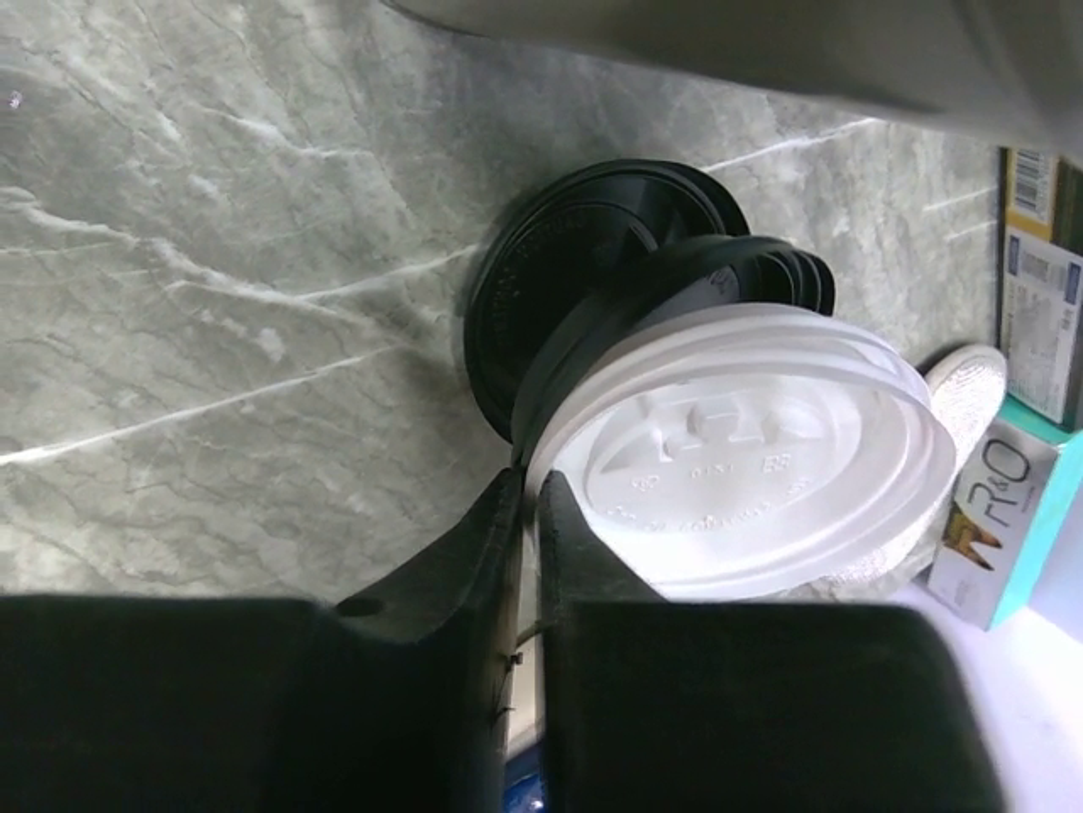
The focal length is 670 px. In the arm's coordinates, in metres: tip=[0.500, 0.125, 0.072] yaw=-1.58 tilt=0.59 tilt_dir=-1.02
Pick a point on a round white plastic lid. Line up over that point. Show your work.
Round white plastic lid: pixel (745, 449)
Spot straight below the gripper: (439, 373)
Gap right in the image ≈ 0.057 m
Gap up in the image ≈ -0.005 m
Image right, in the arm's axes = (cos(yaw), sin(yaw)) = (cos(-1.58), sin(-1.58)) = (-0.009, -1.000)
Image up, in the arm's axes = (-sin(yaw), cos(yaw)) = (1.000, -0.009)
Move = gap right × image right + gap up × image up = 0.057 × (-0.009, -1.000) + (-0.005) × (1.000, -0.009) = (-0.006, -0.057) m
Goal = tip + move = (0.500, 0.125) + (-0.006, -0.057) = (0.494, 0.068) m
Length of the move = √((-0.006)² + (-0.057)²) = 0.057 m
Lined up before the move (within 0.02 m)? 0.057 ≥ 0.02, so no
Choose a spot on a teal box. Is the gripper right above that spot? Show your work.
Teal box: pixel (990, 508)
Spot straight below the gripper: (439, 373)
Gap right in the image ≈ 0.326 m
Gap up in the image ≈ -0.175 m
Image right, in the arm's axes = (cos(yaw), sin(yaw)) = (cos(-1.58), sin(-1.58)) = (-0.009, -1.000)
Image up, in the arm's axes = (-sin(yaw), cos(yaw)) = (1.000, -0.009)
Move = gap right × image right + gap up × image up = 0.326 × (-0.009, -1.000) + (-0.175) × (1.000, -0.009) = (-0.178, -0.324) m
Goal = tip + move = (0.500, 0.125) + (-0.178, -0.324) = (0.322, -0.199) m
Length of the move = √((-0.178)² + (-0.324)²) = 0.370 m
Lined up (within 0.02 m)? 0.370 ≥ 0.02, so no
